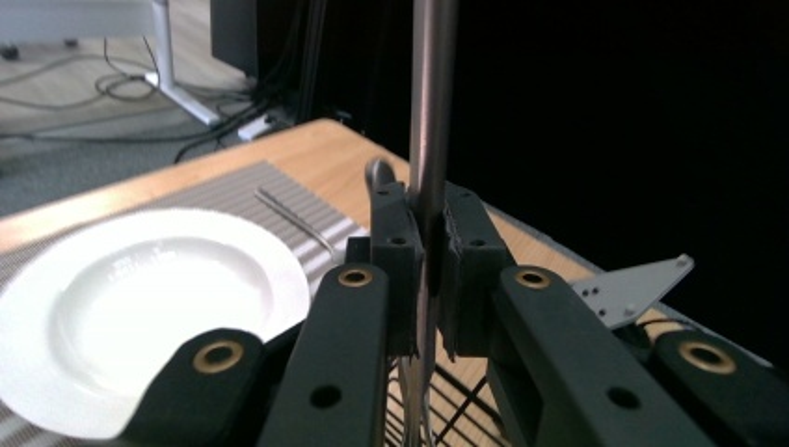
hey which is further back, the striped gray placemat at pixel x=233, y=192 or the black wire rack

the striped gray placemat

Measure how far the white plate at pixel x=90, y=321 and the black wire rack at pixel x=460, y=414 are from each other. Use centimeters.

29.4 centimetres

